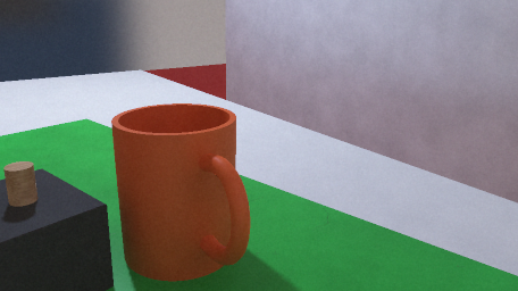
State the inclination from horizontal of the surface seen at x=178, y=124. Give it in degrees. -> 89
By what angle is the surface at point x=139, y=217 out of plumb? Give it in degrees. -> 1
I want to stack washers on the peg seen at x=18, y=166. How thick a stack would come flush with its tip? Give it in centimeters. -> 2.0
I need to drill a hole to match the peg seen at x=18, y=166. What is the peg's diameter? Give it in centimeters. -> 1.5
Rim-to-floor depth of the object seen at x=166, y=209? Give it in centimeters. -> 8.5
